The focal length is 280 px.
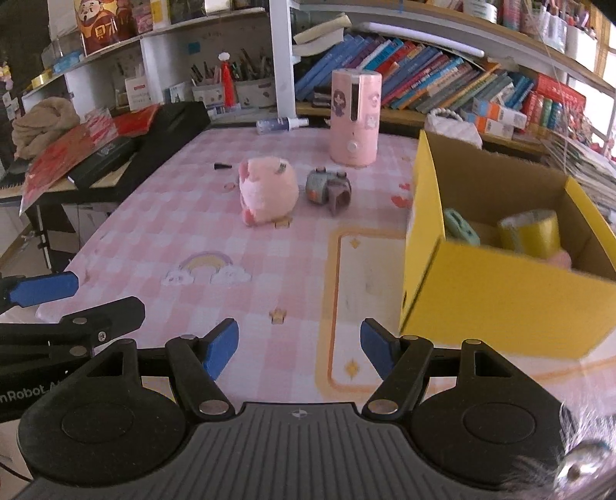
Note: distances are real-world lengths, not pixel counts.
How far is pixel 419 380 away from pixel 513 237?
29.2cm

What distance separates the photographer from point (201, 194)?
0.43m

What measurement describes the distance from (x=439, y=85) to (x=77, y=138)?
1.00 meters

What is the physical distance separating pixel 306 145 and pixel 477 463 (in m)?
0.58

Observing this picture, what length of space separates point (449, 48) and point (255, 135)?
1.737ft

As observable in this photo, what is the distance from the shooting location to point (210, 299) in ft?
0.93

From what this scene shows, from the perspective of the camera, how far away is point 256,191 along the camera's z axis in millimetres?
330

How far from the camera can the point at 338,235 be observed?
346 millimetres

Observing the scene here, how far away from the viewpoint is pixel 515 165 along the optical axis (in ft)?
0.92

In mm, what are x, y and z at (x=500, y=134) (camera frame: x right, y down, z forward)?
(516, -307, 546)

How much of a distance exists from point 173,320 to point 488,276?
277 mm

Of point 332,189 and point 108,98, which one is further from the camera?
point 108,98

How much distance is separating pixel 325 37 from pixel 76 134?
2.477 ft

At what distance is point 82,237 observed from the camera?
1171 mm

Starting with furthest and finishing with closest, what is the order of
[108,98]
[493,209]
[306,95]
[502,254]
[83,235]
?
[83,235], [108,98], [306,95], [493,209], [502,254]

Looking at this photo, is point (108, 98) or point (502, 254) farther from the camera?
point (108, 98)

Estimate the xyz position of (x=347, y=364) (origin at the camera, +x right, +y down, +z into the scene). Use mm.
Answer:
(43, 91, 228)

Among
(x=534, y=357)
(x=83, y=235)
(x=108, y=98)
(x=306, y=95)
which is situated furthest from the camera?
(x=83, y=235)

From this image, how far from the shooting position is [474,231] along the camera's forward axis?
13.68 inches

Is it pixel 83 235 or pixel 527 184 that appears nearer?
pixel 527 184

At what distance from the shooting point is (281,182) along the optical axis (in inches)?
12.95

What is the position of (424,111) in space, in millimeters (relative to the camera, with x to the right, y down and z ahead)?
(327, -369, 620)

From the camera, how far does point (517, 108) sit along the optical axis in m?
0.53
